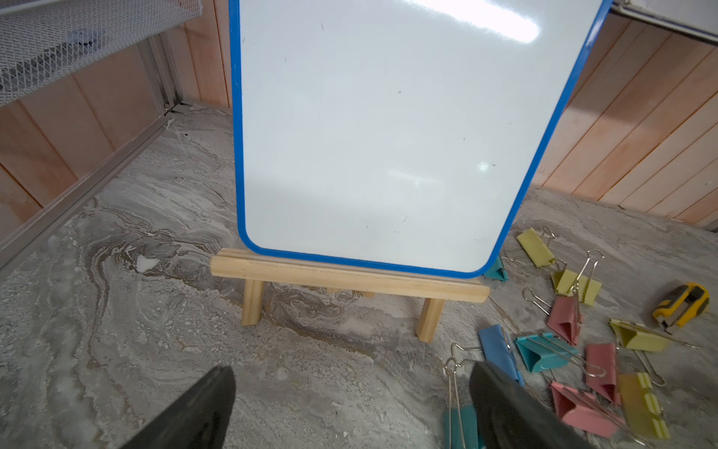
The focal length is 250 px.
Someone directly in front of the camera, looking back at it, wants to face the wooden easel. Should they turn right or left? Return JSON. -> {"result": "right"}
In a camera coordinate system whose z axis points into the scene, would the wooden easel sit at a higher z than the teal clip at 499,273? Return JSON. -> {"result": "no"}
Moving the teal clip at 499,273 away from the photo's centre by pushing: which side is the pusher on, left or right? Return JSON. -> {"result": "left"}
If the photo is revealed on screen with an upward wipe, which of the blue clip at 547,353 or the wooden easel shows up first? Return JSON. -> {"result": "the blue clip"}
If you cropped inward from the left edge of this photo, which would be cut off first, the wooden easel or the blue clip at 547,353? Return JSON. -> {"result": "the wooden easel"}
